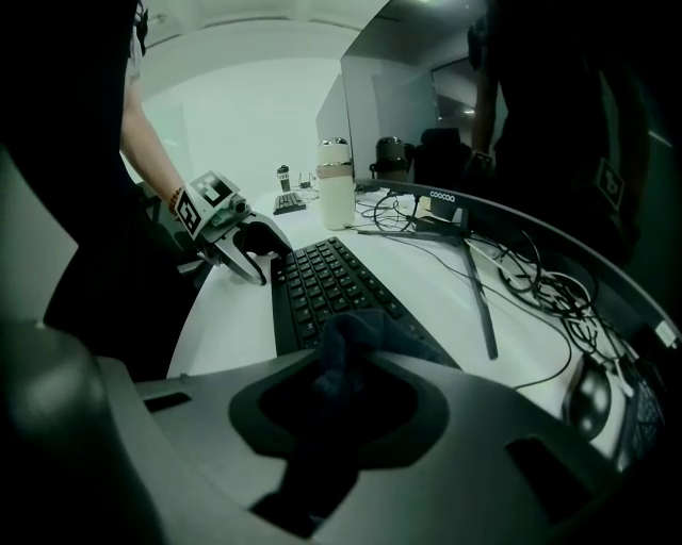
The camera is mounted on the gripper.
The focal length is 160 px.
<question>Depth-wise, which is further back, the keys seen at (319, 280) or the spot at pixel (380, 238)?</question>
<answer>the spot at pixel (380, 238)</answer>
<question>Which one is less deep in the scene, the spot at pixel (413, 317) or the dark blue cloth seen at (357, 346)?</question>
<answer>the dark blue cloth seen at (357, 346)</answer>
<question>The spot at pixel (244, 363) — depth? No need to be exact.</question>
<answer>14 cm</answer>
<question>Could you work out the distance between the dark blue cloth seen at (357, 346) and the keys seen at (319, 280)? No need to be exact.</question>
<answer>11 cm</answer>
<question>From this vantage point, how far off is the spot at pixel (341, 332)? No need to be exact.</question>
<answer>11 cm</answer>
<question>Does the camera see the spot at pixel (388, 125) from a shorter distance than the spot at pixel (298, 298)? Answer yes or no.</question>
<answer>no</answer>
